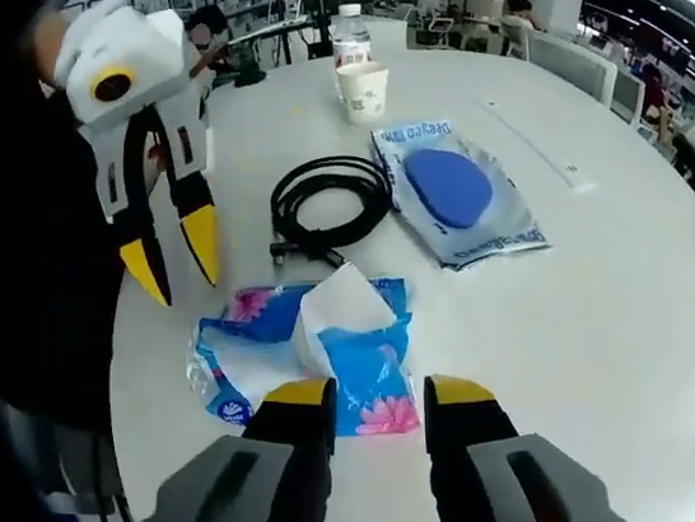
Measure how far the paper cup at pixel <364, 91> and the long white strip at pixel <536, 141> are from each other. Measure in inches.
About 10.6 inches.

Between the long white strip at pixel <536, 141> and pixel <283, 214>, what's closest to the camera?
Pixel <283, 214>.

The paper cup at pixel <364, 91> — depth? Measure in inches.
About 12.0 inches.

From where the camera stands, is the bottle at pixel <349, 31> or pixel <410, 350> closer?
Pixel <410, 350>.

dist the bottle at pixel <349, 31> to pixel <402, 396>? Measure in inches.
About 17.7 inches.

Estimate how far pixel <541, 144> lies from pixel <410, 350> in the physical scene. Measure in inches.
About 14.6 inches.

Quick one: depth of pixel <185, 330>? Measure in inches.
About 8.0 inches.

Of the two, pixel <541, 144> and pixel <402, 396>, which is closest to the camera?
Pixel <402, 396>.

